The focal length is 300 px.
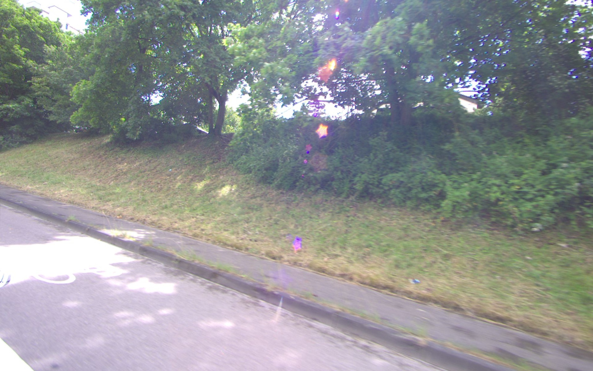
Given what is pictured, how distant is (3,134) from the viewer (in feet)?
79.3

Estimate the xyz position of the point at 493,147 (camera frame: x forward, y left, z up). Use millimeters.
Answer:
(7969, -5108, 1170)

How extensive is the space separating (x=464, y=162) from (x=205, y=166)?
33.3 feet

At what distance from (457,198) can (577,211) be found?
2156mm

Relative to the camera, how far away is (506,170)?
21.8ft

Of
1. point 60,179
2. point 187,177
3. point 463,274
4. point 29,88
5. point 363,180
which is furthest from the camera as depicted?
point 29,88

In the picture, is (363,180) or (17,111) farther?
(17,111)

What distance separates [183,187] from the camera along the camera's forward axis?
1162 cm

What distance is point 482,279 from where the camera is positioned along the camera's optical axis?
513cm

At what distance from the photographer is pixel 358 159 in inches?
345

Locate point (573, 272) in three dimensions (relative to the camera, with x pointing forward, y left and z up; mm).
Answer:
(5090, -4601, -1267)

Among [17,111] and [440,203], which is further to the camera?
[17,111]

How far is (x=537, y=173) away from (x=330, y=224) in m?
4.49

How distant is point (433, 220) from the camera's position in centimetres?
713

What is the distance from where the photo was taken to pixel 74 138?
24442 mm

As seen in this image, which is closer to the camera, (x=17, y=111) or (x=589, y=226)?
(x=589, y=226)

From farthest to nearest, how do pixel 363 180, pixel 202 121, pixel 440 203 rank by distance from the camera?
pixel 202 121
pixel 363 180
pixel 440 203

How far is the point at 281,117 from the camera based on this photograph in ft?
26.2

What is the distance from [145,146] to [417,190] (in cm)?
1674

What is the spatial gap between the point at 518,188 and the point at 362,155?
4351 millimetres

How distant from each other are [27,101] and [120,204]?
71.8 ft

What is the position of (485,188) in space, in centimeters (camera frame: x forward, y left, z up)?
(666, -411, 11)

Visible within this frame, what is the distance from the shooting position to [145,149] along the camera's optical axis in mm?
17861
